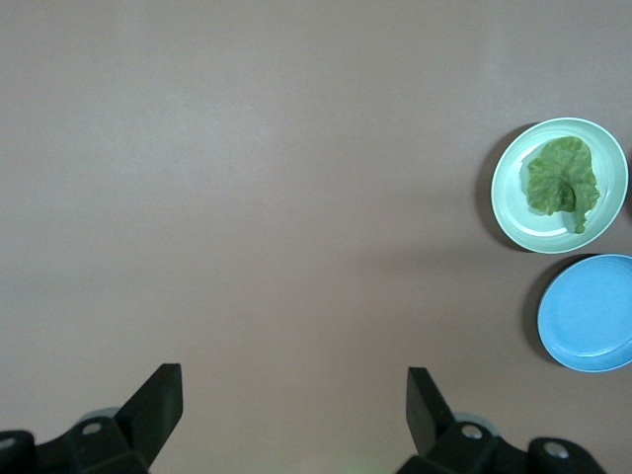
The depth of the mint plate at 509,202 is 0.578 metres.
The distance from the camera to the lettuce at 562,182 is 0.571 metres.
Relative to the camera, the spot at 436,196 sits at a depth of 0.584 metres.
